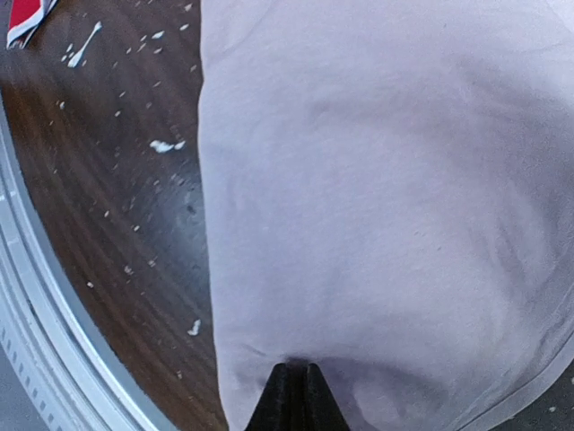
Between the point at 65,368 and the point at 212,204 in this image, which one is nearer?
the point at 212,204

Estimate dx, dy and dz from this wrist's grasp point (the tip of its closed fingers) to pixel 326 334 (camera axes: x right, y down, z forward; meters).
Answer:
(0.010, -0.016, 0.000)

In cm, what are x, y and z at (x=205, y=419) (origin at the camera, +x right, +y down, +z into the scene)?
(-3.7, 8.9, 10.7)

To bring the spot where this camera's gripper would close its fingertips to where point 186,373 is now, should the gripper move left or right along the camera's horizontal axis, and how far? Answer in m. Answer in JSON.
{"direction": "left", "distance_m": 0.045}

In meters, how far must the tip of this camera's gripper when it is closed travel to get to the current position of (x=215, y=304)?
0.038

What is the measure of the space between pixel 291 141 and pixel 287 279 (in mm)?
45

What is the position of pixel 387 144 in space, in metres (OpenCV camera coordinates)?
(0.030, -0.022, 0.091)

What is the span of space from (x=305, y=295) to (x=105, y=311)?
0.328 feet

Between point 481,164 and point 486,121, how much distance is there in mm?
15

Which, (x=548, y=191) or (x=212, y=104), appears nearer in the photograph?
(x=548, y=191)

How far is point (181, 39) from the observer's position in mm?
115

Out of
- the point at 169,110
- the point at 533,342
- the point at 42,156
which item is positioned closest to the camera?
the point at 533,342

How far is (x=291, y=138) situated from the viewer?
98mm

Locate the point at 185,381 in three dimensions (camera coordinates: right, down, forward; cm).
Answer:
(-4.5, 7.0, 11.0)

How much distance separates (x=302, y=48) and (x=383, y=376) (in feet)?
0.381

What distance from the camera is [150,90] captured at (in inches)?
4.64

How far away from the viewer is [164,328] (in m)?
0.113

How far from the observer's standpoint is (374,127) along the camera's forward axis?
0.300 ft

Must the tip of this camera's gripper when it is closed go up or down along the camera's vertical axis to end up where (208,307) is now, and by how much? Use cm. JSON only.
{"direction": "up", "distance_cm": 2.0}

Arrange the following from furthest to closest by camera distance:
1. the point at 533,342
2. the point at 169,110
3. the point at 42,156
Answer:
the point at 42,156 → the point at 169,110 → the point at 533,342

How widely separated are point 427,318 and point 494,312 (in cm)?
2.3

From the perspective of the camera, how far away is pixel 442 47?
8.7cm

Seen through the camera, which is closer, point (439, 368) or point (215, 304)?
point (439, 368)

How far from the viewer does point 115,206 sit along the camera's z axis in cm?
12.1

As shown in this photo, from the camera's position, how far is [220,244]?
0.105 meters

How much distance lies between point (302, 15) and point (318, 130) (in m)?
0.048

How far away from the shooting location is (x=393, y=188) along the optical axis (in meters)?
0.089
